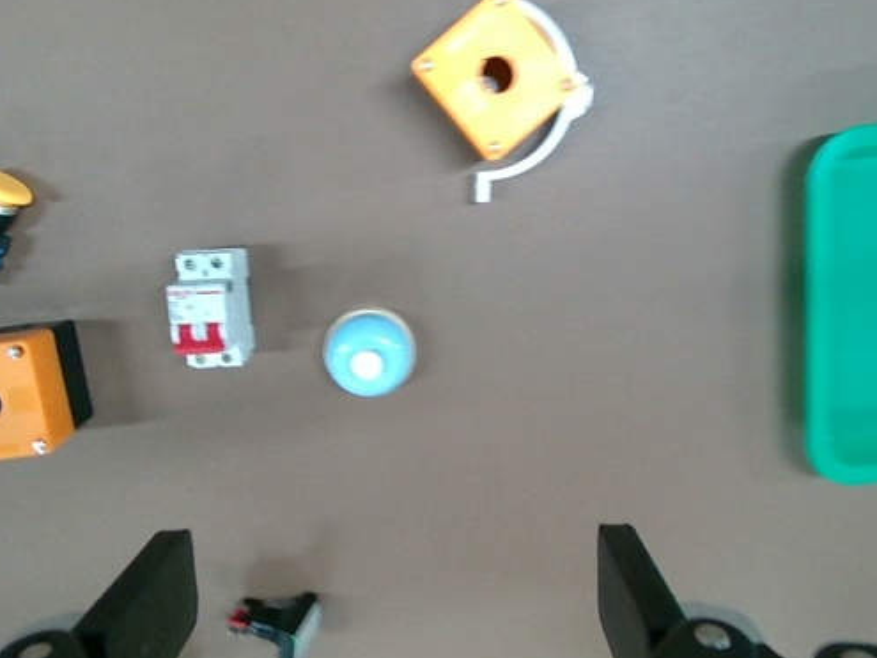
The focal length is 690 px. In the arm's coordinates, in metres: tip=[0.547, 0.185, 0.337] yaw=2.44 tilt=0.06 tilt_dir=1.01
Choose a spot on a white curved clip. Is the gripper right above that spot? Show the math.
White curved clip: at (546, 149)
Where the gripper would land: (418, 291)
Error right in the picture ≈ 0.089 m
Error up in the picture ≈ 0.100 m
Picture right, in the arm's axes = (cos(yaw), sin(yaw)) = (cos(2.44), sin(2.44)) = (-0.764, 0.645)
Picture up, in the arm's axes = (-sin(yaw), cos(yaw)) = (-0.645, -0.764)
Move = error right · picture right + error up · picture up = 0.089 · (-0.764, 0.645) + 0.100 · (-0.645, -0.764) = (-0.132, -0.019) m
Target = tip + move = (0.547, 0.185) + (-0.132, -0.019) = (0.415, 0.166) m
Length of the move = √((-0.132)² + (-0.019)²) = 0.133 m
Lined up (within 0.02 m)? 0.133 ≥ 0.02, so no
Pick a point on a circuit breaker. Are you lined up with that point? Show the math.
Circuit breaker: at (208, 300)
Where the gripper would land: (418, 291)
Error right in the picture ≈ -0.131 m
Error up in the picture ≈ 0.007 m
Picture right, in the arm's axes = (cos(yaw), sin(yaw)) = (cos(2.44), sin(2.44)) = (-0.764, 0.645)
Picture up, in the arm's axes = (-sin(yaw), cos(yaw)) = (-0.645, -0.764)
Move = error right · picture right + error up · picture up = -0.131 · (-0.764, 0.645) + 0.007 · (-0.645, -0.764) = (0.096, -0.090) m
Target = tip + move = (0.547, 0.185) + (0.096, -0.090) = (0.643, 0.095) m
Length of the move = √(0.096² + (-0.090)²) = 0.132 m
Lined up (within 0.02 m)? 0.132 ≥ 0.02, so no
